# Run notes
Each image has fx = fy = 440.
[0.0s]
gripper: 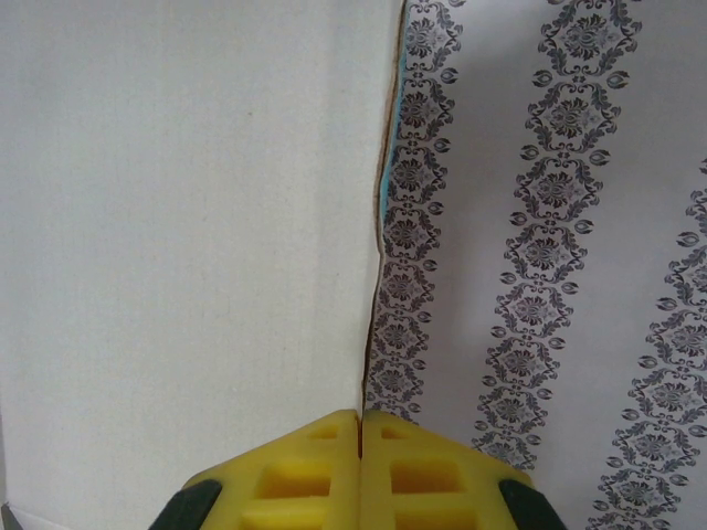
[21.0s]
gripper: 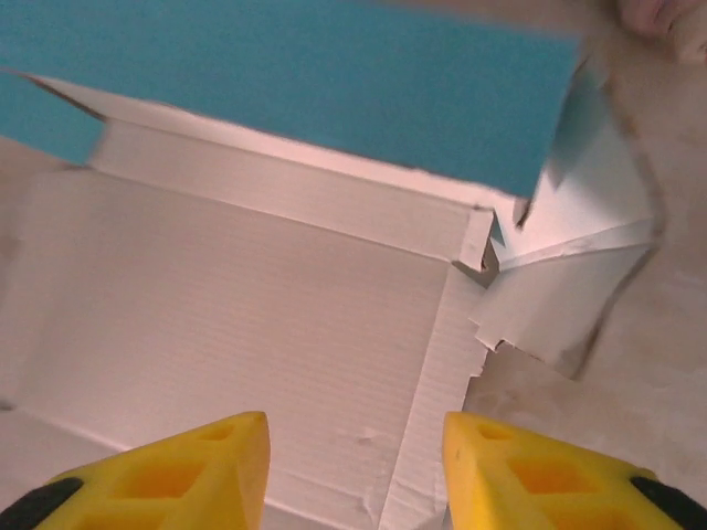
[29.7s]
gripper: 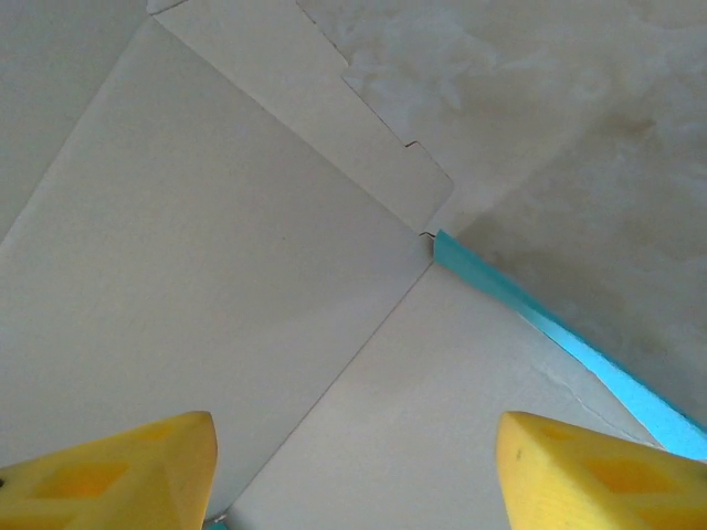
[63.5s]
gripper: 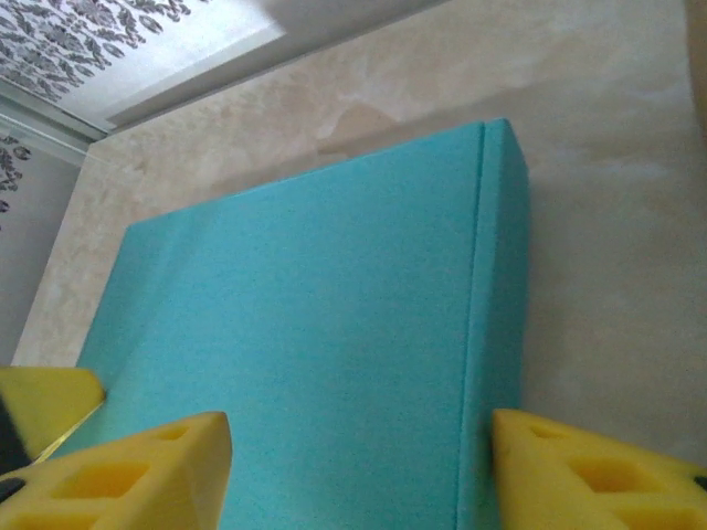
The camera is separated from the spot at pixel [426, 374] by 9.9 centimetres.
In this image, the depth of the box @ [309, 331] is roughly 12.7 centimetres.
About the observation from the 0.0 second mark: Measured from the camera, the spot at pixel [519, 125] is 37.3 centimetres away.
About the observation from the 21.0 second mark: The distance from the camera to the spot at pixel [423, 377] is 19.5 centimetres.
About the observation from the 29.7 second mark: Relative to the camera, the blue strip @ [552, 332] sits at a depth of 18.7 centimetres.
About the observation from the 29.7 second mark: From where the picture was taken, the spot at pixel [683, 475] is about 6.4 centimetres away.
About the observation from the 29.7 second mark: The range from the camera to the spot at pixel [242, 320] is 15.6 centimetres.
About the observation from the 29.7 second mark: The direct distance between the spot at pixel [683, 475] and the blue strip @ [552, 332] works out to 12.8 centimetres.
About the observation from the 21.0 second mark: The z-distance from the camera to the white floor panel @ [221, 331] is 21.1 centimetres.
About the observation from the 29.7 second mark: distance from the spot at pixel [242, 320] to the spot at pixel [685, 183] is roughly 19.0 centimetres
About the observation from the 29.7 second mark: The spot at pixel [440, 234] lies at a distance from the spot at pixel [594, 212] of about 6.9 centimetres.
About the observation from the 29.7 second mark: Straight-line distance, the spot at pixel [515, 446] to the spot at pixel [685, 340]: 13.8 centimetres.
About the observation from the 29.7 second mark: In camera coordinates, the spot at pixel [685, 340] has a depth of 17.5 centimetres.
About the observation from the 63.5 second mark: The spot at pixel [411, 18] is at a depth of 19.4 centimetres.
